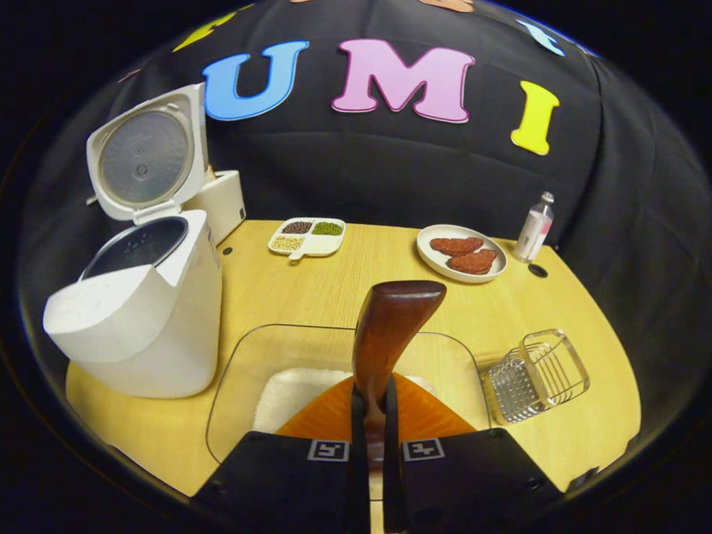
Along the viewing direction, how far away is the spot at pixel [492, 377] (cm)? Just the number.
=> 21.9
Could you check which is nearer to the camera, the white box at [223, 200] or the wooden spoon at [390, 327]?
=> wooden spoon
Let me know the depth of the small bottle at [534, 227]. (Unit: cm) Just the number.
=> 40.9
Estimate the camera's range to the wooden table at [311, 289]. (Unit: cm) Just the number.
=> 38.6
Could you estimate how far the spot at pixel [224, 429] is from the camera (cm)? Just the number.
=> 17.6
The spot at pixel [400, 130] — depth (cm)? Just the number.
=> 51.3
Are the camera and the spot at pixel [570, 263] separated by more than 200 centimeters? True or false?
=> false
